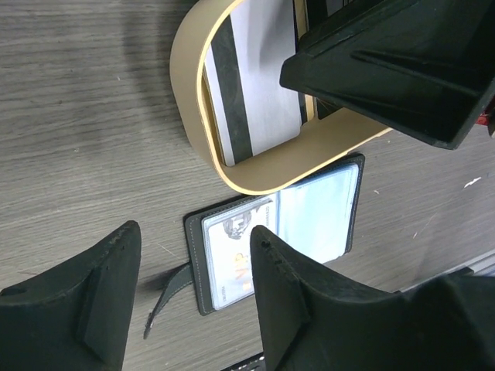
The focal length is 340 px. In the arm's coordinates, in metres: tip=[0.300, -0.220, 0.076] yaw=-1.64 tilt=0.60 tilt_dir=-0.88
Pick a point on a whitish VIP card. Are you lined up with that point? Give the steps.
Whitish VIP card: at (227, 227)
Going straight down, the gripper lands at: (149, 175)
Offset right in the picture ≈ 0.052 m
Offset up in the picture ≈ -0.050 m
Picture right, in the arm's axes = (cos(yaw), sin(yaw)) = (cos(-1.64), sin(-1.64)) = (-0.069, -0.998)
Picture up, in the arm's axes = (-sin(yaw), cos(yaw)) = (0.998, -0.069)
Move = offset right · picture right + offset up · picture up = 0.052 · (-0.069, -0.998) + (-0.050) · (0.998, -0.069) = (-0.053, -0.048) m
Target = tip + move = (0.300, -0.220) + (-0.053, -0.048) = (0.247, -0.268) m
Distance to move = √((-0.053)² + (-0.048)²) = 0.072 m
Lined up (within 0.02 m)? 0.072 ≥ 0.02, so no
